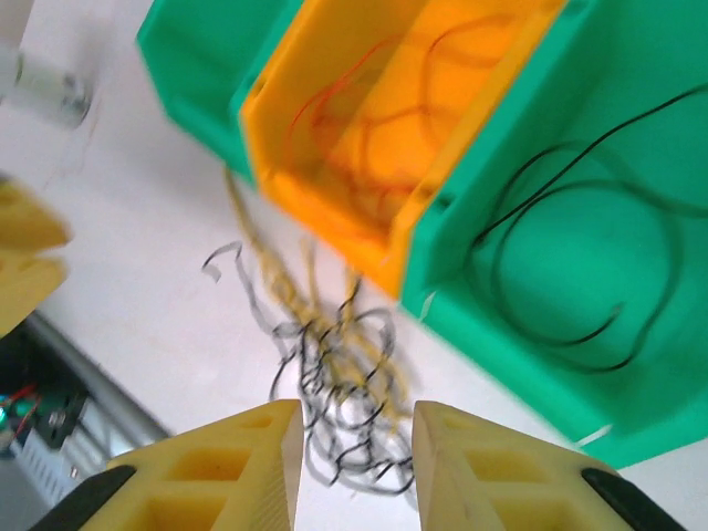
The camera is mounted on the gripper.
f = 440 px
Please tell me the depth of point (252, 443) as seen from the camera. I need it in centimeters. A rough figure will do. About 7 centimetres.
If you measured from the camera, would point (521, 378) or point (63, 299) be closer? Point (521, 378).
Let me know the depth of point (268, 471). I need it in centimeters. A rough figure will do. About 6 centimetres.
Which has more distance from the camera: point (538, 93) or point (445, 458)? Point (538, 93).
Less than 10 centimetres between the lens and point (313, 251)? No.
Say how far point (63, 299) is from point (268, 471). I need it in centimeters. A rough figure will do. About 46 centimetres.
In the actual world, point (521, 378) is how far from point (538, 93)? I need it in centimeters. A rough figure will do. About 12 centimetres.
